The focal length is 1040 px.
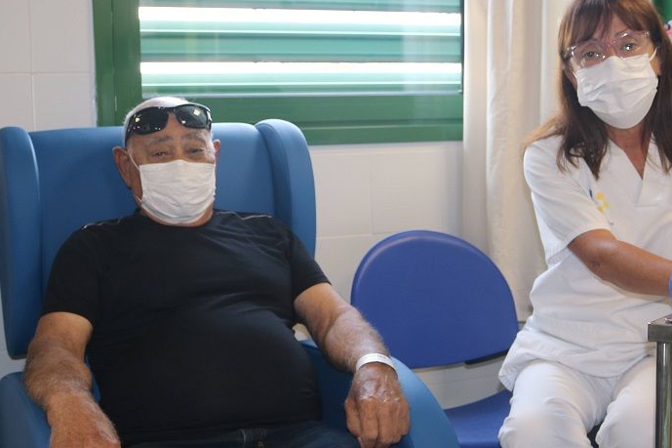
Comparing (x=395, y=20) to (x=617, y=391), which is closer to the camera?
(x=617, y=391)

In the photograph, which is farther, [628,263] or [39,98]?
[39,98]

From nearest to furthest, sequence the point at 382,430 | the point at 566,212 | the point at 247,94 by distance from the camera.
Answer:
the point at 382,430
the point at 566,212
the point at 247,94

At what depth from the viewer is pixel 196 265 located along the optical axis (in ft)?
7.01

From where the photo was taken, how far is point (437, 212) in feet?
9.62

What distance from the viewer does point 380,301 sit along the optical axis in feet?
8.30

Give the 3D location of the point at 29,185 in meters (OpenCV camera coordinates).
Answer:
(-0.61, -0.08, 2.09)

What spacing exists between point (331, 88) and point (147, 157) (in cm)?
86

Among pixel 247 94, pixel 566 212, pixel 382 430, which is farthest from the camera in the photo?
pixel 247 94

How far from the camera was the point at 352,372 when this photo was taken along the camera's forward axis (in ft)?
6.60

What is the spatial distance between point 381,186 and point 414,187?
0.10 metres

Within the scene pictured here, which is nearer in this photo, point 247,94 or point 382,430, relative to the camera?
point 382,430

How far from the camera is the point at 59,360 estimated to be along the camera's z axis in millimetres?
1917

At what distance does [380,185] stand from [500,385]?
0.67m

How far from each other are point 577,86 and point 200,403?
105 centimetres

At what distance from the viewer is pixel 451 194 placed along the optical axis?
295 centimetres

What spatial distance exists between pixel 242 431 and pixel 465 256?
894 millimetres

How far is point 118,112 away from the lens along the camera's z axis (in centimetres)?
258

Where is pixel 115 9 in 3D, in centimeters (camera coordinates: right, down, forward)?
(-54, -53, 256)

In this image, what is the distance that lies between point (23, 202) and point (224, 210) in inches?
17.3

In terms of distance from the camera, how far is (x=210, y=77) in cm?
275

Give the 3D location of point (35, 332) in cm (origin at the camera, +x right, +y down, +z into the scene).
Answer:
(-60, 22, 209)

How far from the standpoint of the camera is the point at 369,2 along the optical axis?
2.92 m
